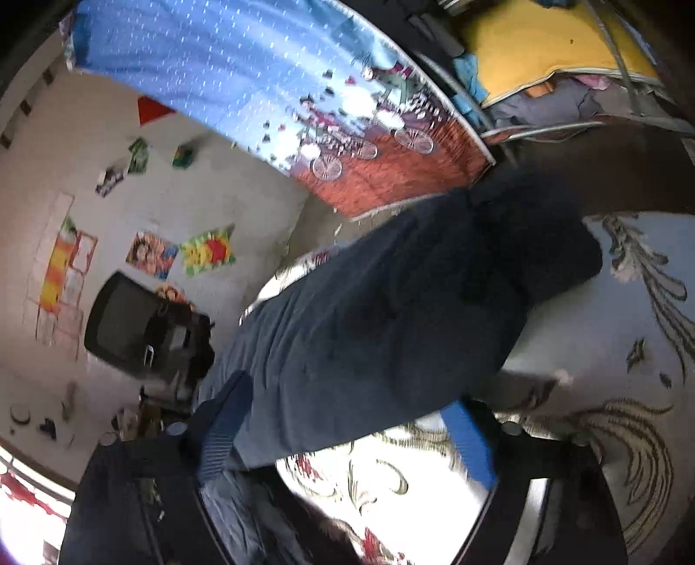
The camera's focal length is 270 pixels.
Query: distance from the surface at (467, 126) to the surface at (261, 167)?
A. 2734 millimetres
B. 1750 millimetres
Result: B
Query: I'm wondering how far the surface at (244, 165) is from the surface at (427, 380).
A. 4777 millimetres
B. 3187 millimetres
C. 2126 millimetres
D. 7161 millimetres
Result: C
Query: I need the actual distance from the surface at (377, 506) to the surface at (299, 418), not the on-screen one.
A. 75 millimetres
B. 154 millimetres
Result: A
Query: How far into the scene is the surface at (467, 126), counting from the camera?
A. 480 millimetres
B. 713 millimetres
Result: A
